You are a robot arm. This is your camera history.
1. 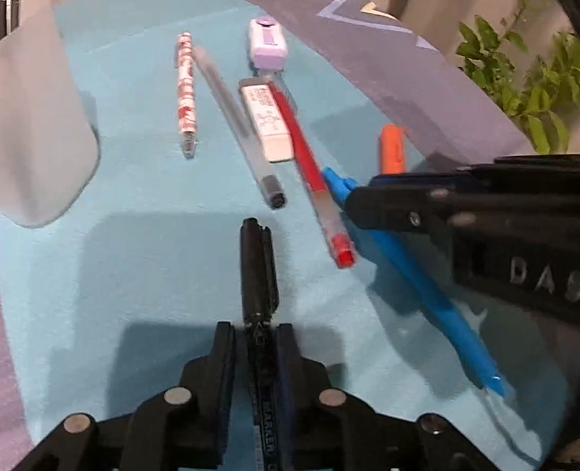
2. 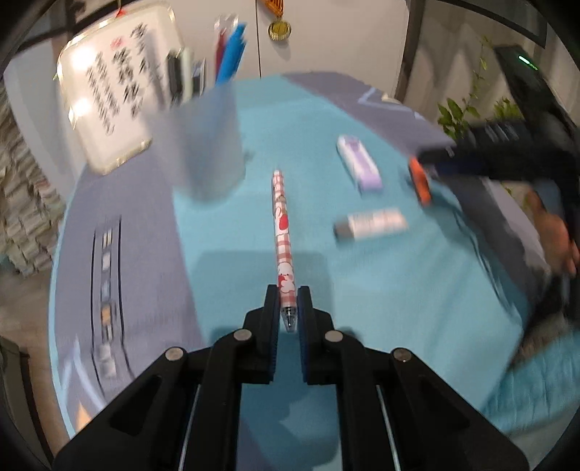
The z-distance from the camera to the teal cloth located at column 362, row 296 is 13.4 cm.
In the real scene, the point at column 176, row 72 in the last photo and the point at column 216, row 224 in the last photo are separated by 13.8 cm, point to point.
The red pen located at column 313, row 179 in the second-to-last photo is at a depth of 16.1 cm.
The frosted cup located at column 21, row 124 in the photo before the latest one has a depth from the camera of 9.0 cm.
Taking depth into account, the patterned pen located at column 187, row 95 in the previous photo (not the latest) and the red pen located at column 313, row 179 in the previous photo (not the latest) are 9.2 cm apart.
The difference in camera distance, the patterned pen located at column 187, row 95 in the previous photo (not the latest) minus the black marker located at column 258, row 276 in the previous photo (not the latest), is 4.9 cm.
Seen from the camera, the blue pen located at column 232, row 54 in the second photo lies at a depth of 11.6 cm.
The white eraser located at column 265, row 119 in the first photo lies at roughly 17.2 cm from the camera.
